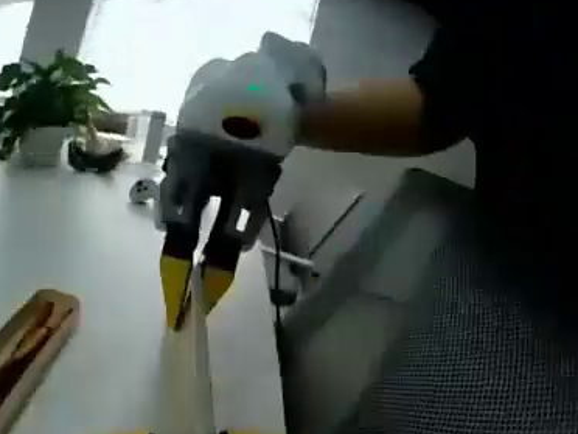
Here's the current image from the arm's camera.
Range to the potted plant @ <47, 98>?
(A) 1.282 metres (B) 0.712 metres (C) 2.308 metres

B

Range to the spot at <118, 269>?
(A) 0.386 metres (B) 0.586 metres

A

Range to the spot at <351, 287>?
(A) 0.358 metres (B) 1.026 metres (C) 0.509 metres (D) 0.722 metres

A

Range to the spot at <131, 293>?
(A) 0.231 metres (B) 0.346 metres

B

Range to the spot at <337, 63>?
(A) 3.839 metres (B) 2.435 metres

B

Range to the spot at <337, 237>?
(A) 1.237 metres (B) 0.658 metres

A

